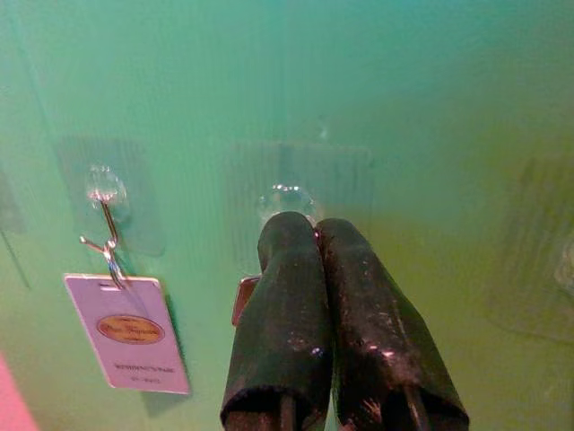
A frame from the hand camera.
Estimate the distance between the camera and the spot at (361, 39). -> 99 mm.
Which one's nearer, the spot at (48, 250) or the spot at (555, 228)? -> The spot at (555, 228).
Does the spot at (88, 400) appear deeper in the image than the spot at (181, 235)? Yes or no? -> Yes.
Find the distance between the spot at (152, 256) and the camera. -> 172 mm.
